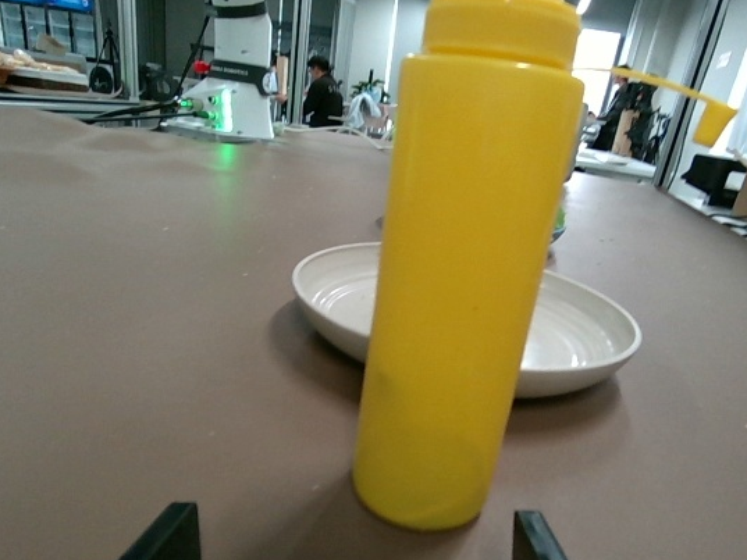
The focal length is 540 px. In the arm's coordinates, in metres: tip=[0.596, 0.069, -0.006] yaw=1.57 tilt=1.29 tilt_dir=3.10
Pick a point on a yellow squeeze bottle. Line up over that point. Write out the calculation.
Yellow squeeze bottle: pixel (490, 99)
Where the gripper would land: (360, 520)
Gap right in the picture ≈ 0.016 m
Gap up in the picture ≈ -0.005 m, ignoring height (the point only appears above the landing spot because of the viewpoint)
Picture right, in the arm's axes = (cos(yaw), sin(yaw)) = (cos(1.57), sin(1.57)) = (0.001, 1.000)
Picture up, in the arm's axes = (-sin(yaw), cos(yaw)) = (-1.000, 0.001)
Move = gap right · picture right + gap up · picture up = 0.016 · (0.001, 1.000) + (-0.005) · (-1.000, 0.001) = (0.005, 0.016) m
Goal = tip + move = (0.596, 0.069) + (0.005, 0.016) = (0.601, 0.085) m
Length of the move = √(0.005² + 0.016²) = 0.017 m
Already lined up (within 0.02 m)? 0.017 < 0.02, so yes
